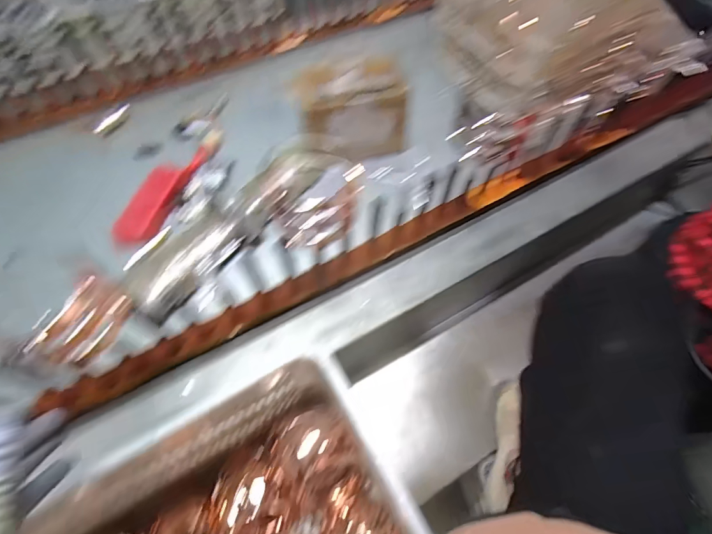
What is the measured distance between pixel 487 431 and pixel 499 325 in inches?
9.06

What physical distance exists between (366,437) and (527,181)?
59.3 centimetres

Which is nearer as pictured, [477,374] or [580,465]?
[580,465]

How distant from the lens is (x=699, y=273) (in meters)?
0.60

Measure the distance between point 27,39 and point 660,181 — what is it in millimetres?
1376

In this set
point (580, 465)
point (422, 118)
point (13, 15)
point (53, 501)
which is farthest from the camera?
point (422, 118)

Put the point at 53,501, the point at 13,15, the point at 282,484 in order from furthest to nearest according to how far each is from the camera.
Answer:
the point at 13,15 > the point at 282,484 > the point at 53,501

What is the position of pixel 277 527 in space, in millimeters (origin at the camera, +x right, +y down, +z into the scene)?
(-124, 424, 601)

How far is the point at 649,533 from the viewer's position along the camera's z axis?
1.099ft

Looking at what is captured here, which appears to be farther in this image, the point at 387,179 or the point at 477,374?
the point at 477,374

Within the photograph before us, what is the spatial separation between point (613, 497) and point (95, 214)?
1.14 meters

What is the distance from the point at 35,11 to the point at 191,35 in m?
0.26

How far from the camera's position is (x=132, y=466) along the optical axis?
20.61 inches

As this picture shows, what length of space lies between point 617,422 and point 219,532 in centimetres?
58.5

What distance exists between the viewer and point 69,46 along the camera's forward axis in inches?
32.29

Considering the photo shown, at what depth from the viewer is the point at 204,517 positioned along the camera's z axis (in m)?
0.59

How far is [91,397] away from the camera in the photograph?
21.73 inches

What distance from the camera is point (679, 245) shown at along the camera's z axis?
0.65m

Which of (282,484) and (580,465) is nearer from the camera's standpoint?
(580,465)

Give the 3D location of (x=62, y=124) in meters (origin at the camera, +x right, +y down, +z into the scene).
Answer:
(-0.646, -0.315, 0.893)

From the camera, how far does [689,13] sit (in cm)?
27.0

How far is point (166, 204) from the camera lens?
0.75 m

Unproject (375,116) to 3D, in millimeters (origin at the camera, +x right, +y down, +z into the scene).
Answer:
(40, -280, 717)
